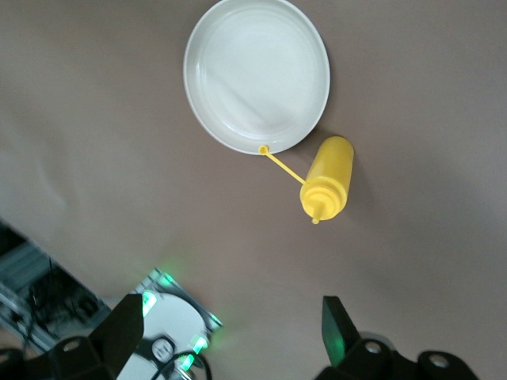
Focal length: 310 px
Cam view up-or-down from the tool axis for the bottle at x=329, y=178:
Up
Up or down in image to aim the gripper at the beige plate at x=257, y=75:
Up
L/R of the beige plate at x=257, y=75 w.r.t. gripper:
Right
jaw tips to the bottle at x=329, y=178 forward along the approach axis:
0.150 metres
the beige plate at x=257, y=75 approach depth from the gripper tips:
0.272 metres
lateral correction for the bottle at x=329, y=178:
Right
